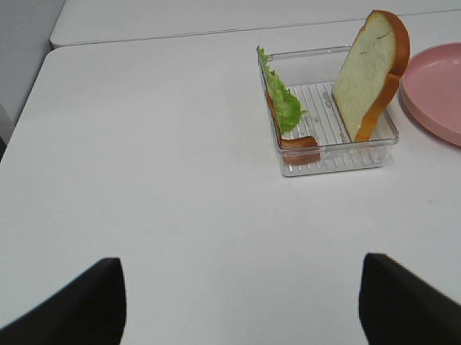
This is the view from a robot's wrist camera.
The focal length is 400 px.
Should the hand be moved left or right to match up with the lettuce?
Right.
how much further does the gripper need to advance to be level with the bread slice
0.370 m.
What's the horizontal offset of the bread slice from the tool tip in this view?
Right: 0.150 m.
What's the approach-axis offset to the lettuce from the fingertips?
0.409 m.
